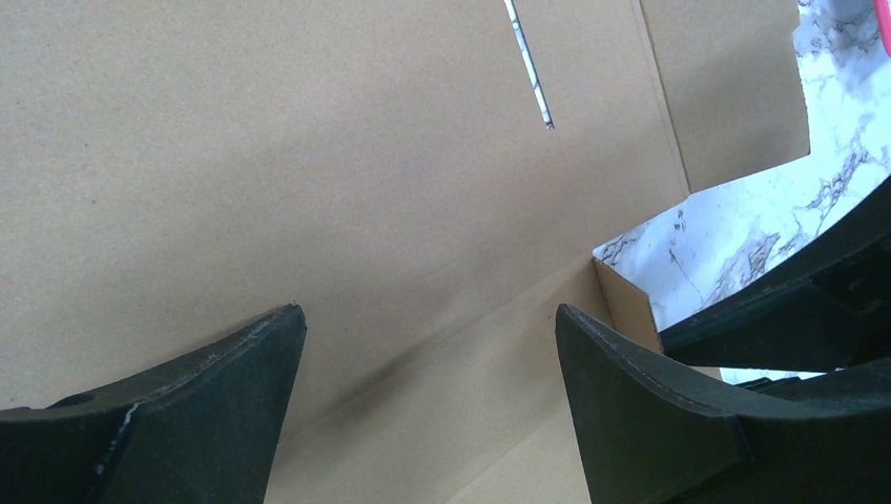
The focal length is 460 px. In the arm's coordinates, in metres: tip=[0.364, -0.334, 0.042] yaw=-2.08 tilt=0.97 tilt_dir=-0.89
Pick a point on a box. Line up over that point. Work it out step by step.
Box: pixel (267, 154)
Where the gripper would land: (398, 307)
Gap right in the picture ≈ -0.046 m
Gap up in the picture ≈ 0.052 m
Picture right, in the arm's axes = (cos(yaw), sin(yaw)) = (cos(-2.08), sin(-2.08)) = (-0.487, -0.873)
Picture up, in the arm's axes = (-sin(yaw), cos(yaw)) = (0.873, -0.487)
Move = gap right · picture right + gap up · picture up = -0.046 · (-0.487, -0.873) + 0.052 · (0.873, -0.487) = (0.068, 0.015) m
Goal = tip + move = (0.364, -0.334) + (0.068, 0.015) = (0.432, -0.319) m
Length of the move = √(0.068² + 0.015²) = 0.070 m
Lined up already (within 0.02 m)? 0.070 ≥ 0.02, so no
